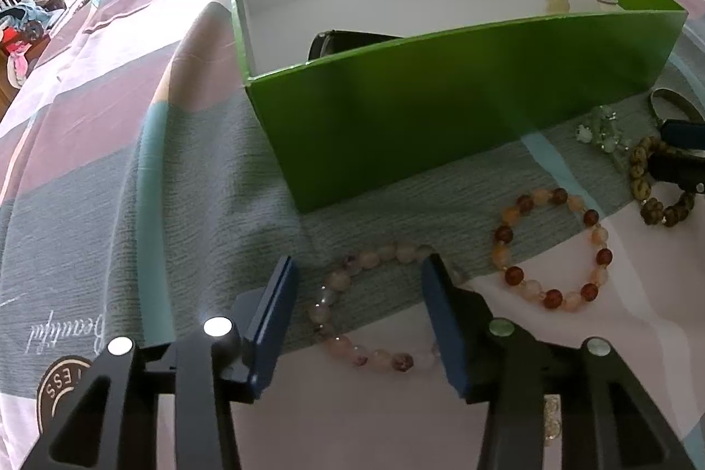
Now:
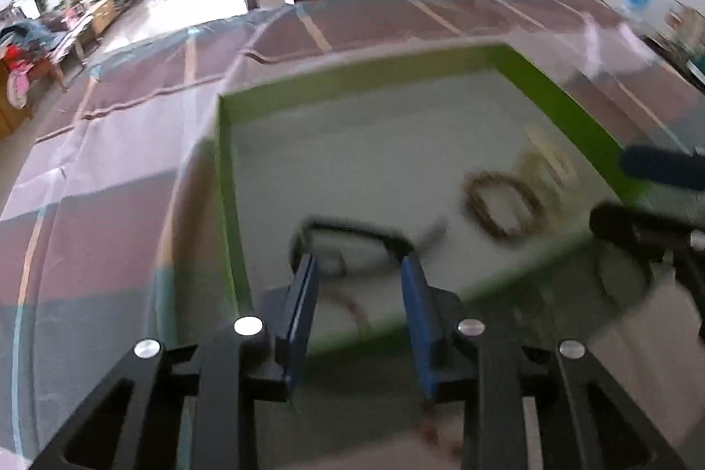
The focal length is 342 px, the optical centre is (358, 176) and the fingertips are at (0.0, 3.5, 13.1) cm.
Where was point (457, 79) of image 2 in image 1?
out of view
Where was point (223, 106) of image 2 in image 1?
out of view
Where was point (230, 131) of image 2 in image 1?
out of view
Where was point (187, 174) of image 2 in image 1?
[192, 31]
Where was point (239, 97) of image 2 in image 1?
out of view
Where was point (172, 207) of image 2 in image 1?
[173, 59]
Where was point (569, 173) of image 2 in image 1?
out of view
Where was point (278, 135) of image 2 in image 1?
out of view
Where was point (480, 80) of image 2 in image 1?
out of view
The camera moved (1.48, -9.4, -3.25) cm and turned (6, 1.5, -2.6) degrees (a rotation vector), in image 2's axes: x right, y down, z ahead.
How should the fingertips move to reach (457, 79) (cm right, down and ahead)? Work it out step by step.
Same point in image 1: out of view, so can't triangulate
Estimated depth ≈ 31.3 cm
Right of the camera ≈ 9.7 cm
Down from the camera ≈ -9.4 cm
Offset = (right, down, depth) - fingertips = (9.7, -9.4, 31.3) - (0.0, 3.5, 13.1) = (9.7, -12.9, 18.2) cm
Between the fingers? no
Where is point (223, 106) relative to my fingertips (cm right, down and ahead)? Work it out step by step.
Same point in image 1: out of view, so can't triangulate
Estimated depth ≈ 25.1 cm
Right of the camera ≈ -10.7 cm
Down from the camera ≈ -5.5 cm
Offset = (right, down, depth) - fingertips = (-10.7, -5.5, 25.1) - (0.0, 3.5, 13.1) = (-10.7, -9.0, 12.0) cm
Between the fingers? no
